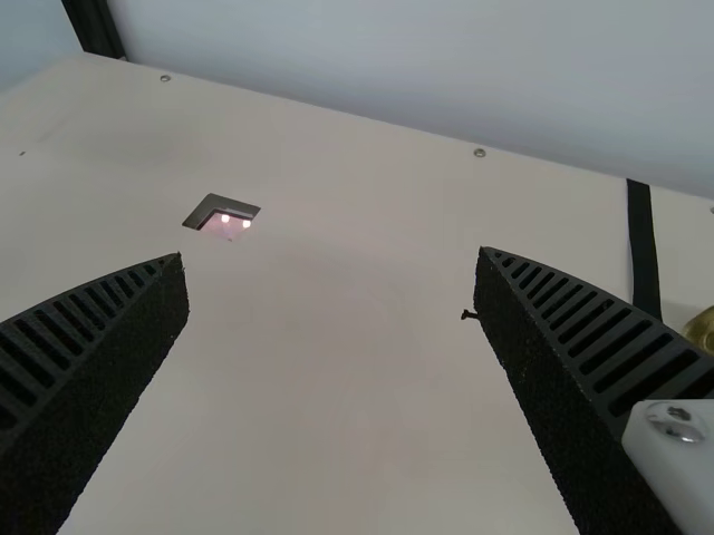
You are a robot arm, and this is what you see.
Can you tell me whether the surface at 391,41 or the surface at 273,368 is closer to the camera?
the surface at 273,368
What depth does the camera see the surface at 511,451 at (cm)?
approximately 30.5cm
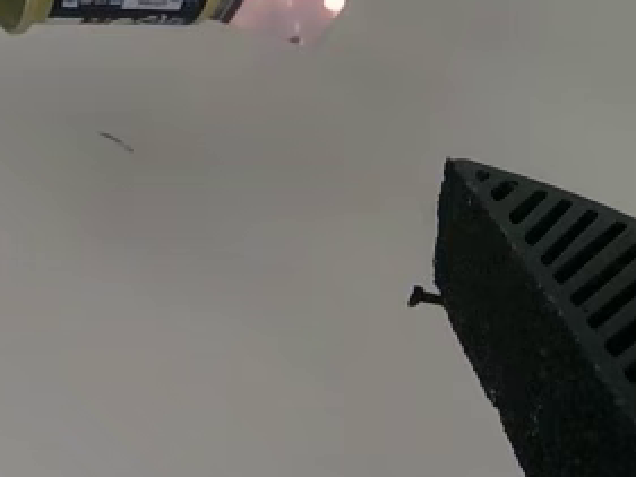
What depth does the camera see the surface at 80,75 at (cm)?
approximately 38.0cm
